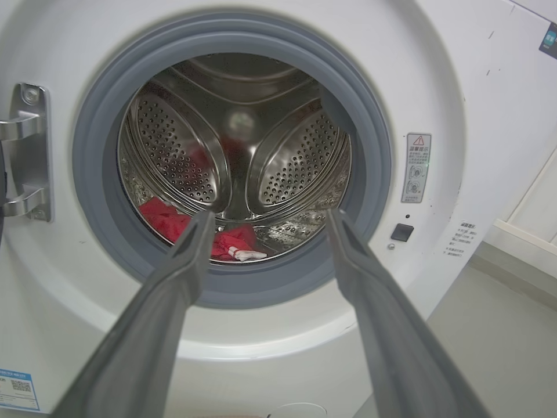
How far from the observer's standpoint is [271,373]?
0.44m

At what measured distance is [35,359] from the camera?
0.39 meters

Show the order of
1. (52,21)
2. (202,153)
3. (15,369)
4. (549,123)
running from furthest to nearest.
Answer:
(202,153), (15,369), (549,123), (52,21)

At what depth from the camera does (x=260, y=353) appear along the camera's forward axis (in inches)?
16.64

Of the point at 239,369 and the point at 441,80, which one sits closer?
the point at 441,80

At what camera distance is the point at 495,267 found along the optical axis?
4.826 feet

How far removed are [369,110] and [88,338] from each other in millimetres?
447

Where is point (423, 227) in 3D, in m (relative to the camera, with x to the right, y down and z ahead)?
(0.181, 0.024, 0.361)

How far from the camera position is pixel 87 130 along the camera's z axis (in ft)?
0.89

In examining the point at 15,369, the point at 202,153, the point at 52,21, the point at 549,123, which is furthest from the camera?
the point at 202,153

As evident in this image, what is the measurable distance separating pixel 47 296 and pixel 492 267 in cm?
180.2

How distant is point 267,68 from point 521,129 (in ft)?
1.50

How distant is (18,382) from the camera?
414mm

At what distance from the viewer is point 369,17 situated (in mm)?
245

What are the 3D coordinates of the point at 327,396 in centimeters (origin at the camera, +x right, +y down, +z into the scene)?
(8.3, 31.9, 49.0)

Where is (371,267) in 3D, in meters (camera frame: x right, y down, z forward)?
(0.025, 0.016, 0.078)

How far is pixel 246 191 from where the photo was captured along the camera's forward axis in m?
0.74

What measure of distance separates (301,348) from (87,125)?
1.273ft

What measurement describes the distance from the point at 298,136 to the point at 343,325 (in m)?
0.44

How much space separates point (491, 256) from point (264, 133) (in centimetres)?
155.9

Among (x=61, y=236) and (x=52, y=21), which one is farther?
(x=61, y=236)

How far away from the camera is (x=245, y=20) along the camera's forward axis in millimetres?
240
